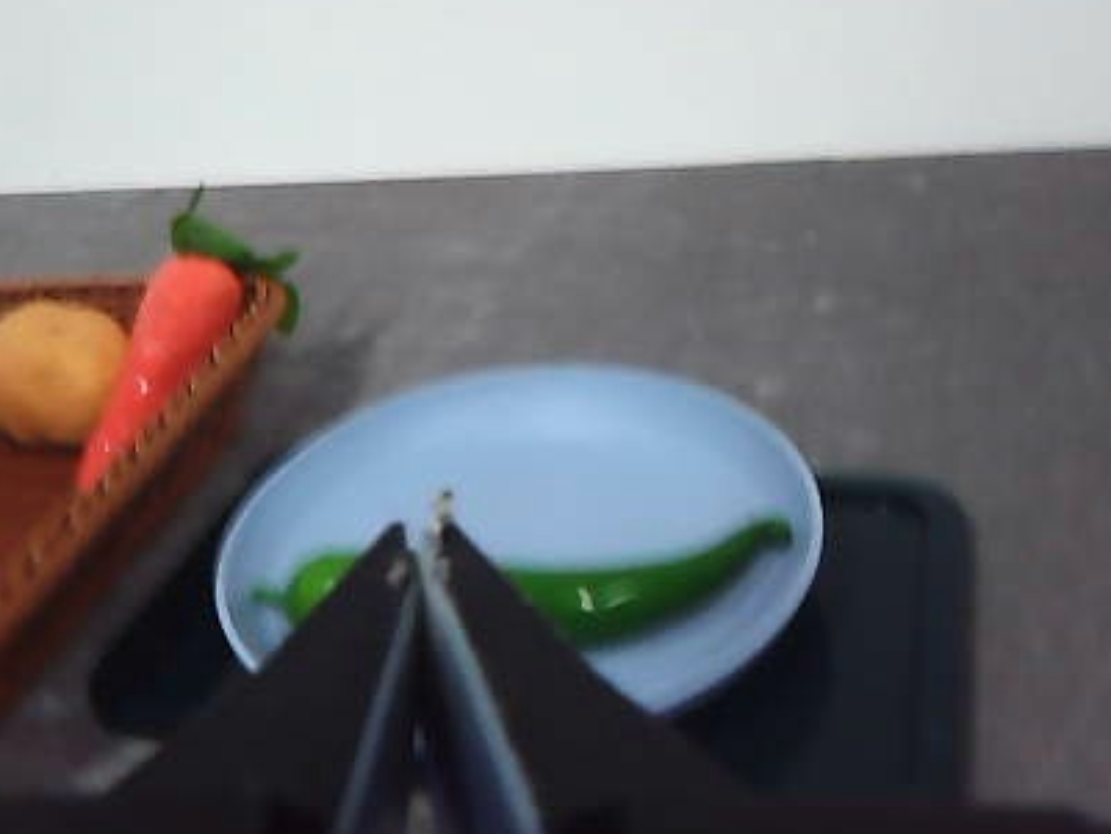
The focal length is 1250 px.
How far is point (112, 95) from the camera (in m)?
0.857
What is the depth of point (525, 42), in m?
0.749
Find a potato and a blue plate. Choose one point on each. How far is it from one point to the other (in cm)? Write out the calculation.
Potato: at (40, 372), depth ~ 50.8 cm
Blue plate: at (574, 464), depth ~ 46.3 cm
Offset across the image ~ 21.4 cm
Depth offset = 50.8 - 46.3 = 4.5 cm
Distance = sqrt(offset across the image**2 + depth offset**2) = sqrt(21.4**2 + 4.5**2) = 21.9 cm
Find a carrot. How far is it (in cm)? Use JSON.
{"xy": [192, 297], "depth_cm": 51.0}
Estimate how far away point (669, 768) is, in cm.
8.2
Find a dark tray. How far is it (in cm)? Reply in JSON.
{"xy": [851, 707], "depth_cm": 34.8}
